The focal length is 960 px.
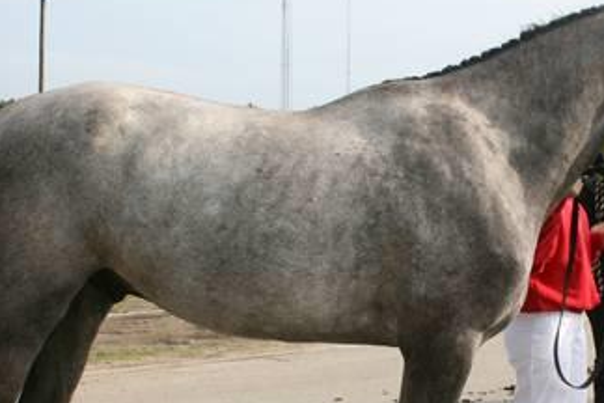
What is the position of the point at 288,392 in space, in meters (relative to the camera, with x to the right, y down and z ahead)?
(-0.12, 1.70, 8.59)

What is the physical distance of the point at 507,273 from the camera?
370 cm

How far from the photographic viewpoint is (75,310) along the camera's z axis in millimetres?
4389

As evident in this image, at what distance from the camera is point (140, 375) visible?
31.1ft

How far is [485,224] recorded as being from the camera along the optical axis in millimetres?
3689

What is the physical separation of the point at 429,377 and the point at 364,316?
1.14 feet

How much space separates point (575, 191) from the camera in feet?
13.7

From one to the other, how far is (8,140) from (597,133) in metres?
2.42

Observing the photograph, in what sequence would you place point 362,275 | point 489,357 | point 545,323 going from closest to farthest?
point 362,275 → point 545,323 → point 489,357

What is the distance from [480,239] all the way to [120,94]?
1.60 meters

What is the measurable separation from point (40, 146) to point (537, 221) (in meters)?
2.02

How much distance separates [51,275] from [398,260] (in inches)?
53.6

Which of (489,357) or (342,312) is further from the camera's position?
(489,357)

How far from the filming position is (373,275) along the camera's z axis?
3.68m

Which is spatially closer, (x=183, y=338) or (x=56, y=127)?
(x=56, y=127)

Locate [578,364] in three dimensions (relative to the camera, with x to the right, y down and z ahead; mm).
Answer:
(1299, 767, 4387)

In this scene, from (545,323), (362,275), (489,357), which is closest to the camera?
(362,275)

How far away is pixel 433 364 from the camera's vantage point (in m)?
3.66

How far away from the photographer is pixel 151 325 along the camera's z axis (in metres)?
13.1

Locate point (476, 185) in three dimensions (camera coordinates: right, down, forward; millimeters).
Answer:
(681, -63, 3726)

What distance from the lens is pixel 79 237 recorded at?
12.9 ft

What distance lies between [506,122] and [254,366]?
645 cm

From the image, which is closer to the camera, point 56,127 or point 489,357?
point 56,127
